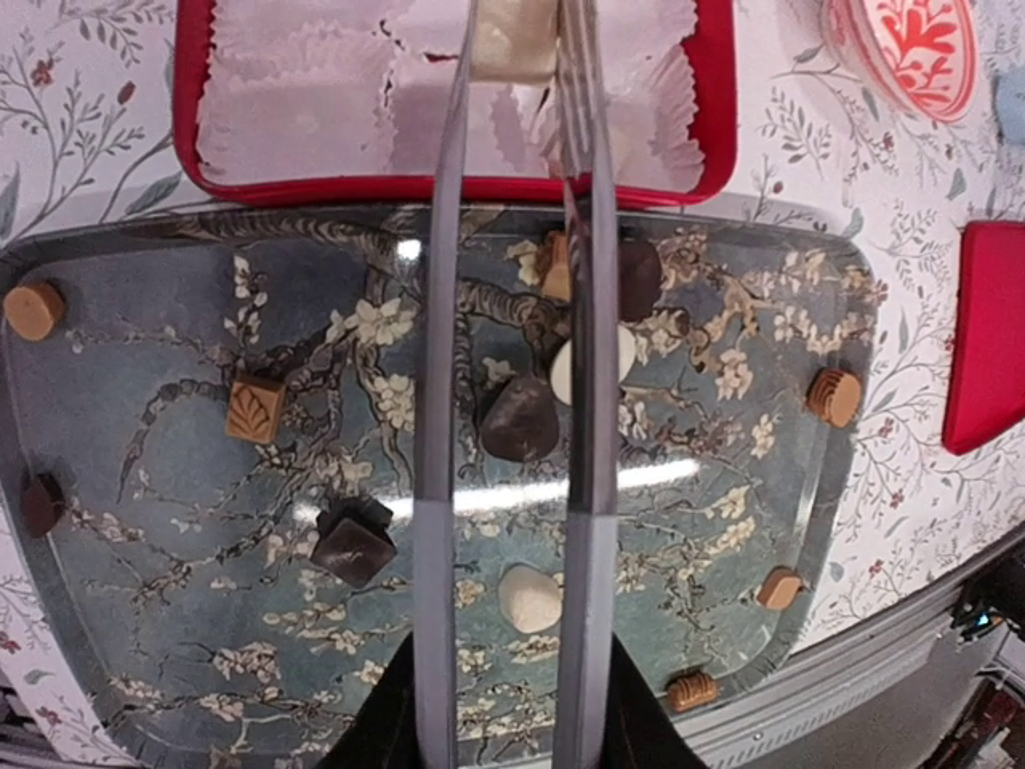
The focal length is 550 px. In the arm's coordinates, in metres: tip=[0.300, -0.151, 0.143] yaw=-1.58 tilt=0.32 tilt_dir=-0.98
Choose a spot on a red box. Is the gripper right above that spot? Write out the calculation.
Red box: pixel (710, 48)
Spot straight below the gripper: (423, 420)
Offset right in the picture ≈ 0.106 m
Offset up in the picture ≈ 0.149 m
Picture right, in the arm's axes = (cos(yaw), sin(yaw)) = (cos(-1.58), sin(-1.58)) = (-0.009, -1.000)
Picture up, in the arm's axes = (-sin(yaw), cos(yaw)) = (1.000, -0.009)
Move = offset right * picture right + offset up * picture up = 0.106 * (-0.009, -1.000) + 0.149 * (1.000, -0.009) = (0.148, -0.107) m
Target = tip + move = (0.300, -0.151) + (0.148, -0.107) = (0.448, -0.258) m
Length of the move = sqrt(0.148^2 + (-0.107)^2) = 0.183 m
Lined up (within 0.02 m)? 0.183 >= 0.02, so no
